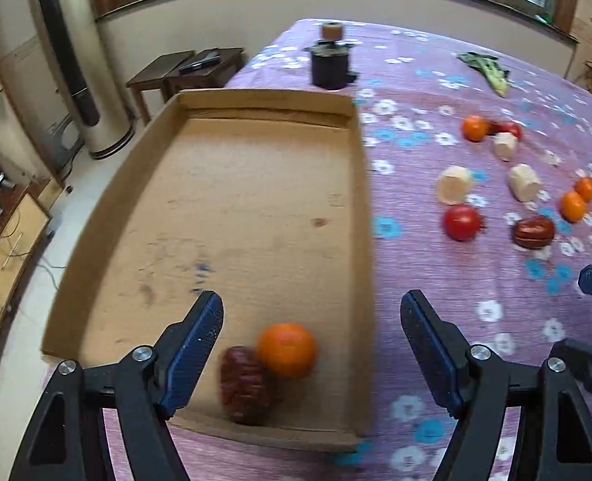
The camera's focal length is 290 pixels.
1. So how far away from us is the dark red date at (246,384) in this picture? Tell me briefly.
It's 140 millimetres away.
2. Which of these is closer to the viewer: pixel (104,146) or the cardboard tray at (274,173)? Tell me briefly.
I'd say the cardboard tray at (274,173).
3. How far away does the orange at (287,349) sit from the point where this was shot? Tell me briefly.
It's roughly 149 millimetres from the lens.
